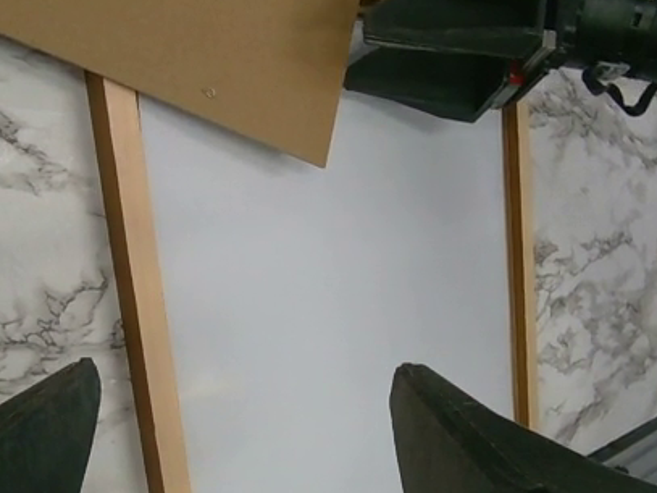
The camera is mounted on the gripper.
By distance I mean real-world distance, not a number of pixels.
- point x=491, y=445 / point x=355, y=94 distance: 33.8 centimetres
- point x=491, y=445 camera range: 9.3 centimetres
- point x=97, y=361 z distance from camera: 29.6 centimetres
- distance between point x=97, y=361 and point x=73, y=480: 18.3 centimetres
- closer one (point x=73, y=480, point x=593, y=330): point x=73, y=480
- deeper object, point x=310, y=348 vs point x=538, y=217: point x=538, y=217
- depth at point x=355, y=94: 40.7 centimetres
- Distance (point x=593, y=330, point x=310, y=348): 35.7 centimetres
